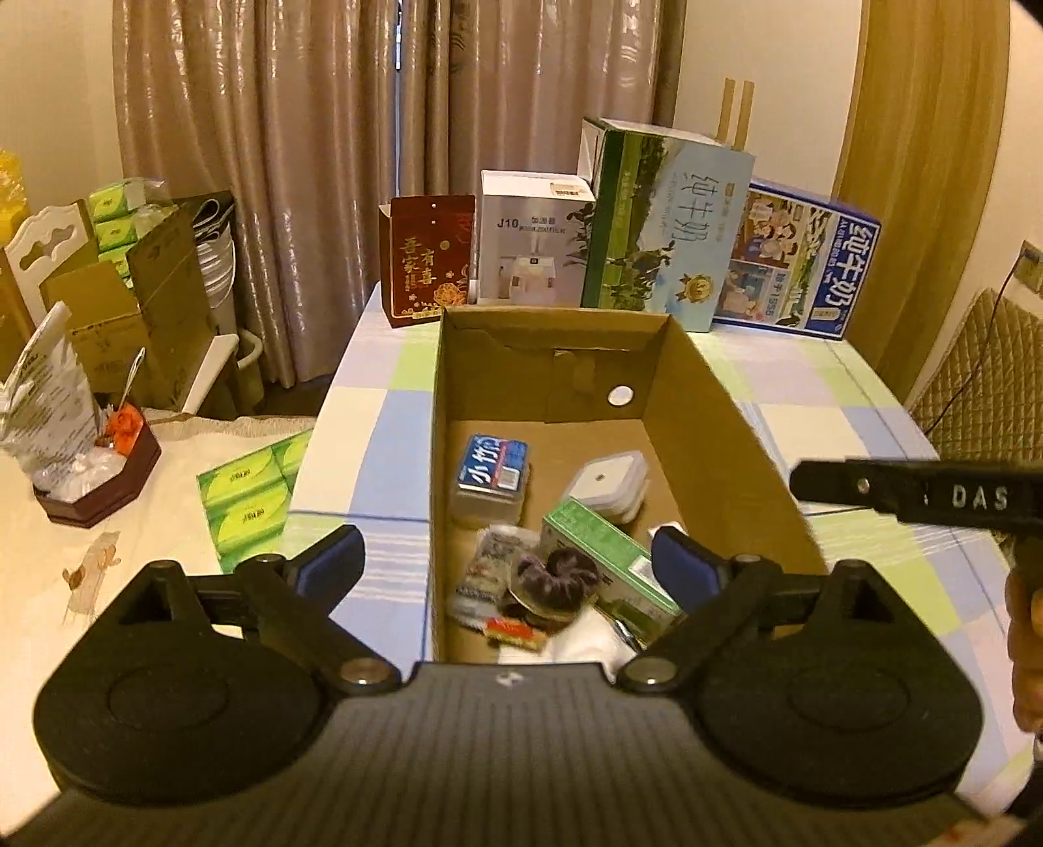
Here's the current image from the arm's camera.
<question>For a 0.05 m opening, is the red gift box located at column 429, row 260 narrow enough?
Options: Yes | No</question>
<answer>No</answer>
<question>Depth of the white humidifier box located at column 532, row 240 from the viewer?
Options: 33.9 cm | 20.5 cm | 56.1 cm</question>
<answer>56.1 cm</answer>
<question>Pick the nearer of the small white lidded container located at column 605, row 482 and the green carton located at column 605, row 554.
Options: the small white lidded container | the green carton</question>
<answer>the green carton</answer>
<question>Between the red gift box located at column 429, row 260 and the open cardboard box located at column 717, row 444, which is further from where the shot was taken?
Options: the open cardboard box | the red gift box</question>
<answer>the red gift box</answer>
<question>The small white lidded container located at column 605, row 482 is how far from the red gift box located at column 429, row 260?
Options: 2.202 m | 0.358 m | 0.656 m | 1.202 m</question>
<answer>0.358 m</answer>
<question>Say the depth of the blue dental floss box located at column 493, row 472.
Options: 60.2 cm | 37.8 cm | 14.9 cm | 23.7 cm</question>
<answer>37.8 cm</answer>
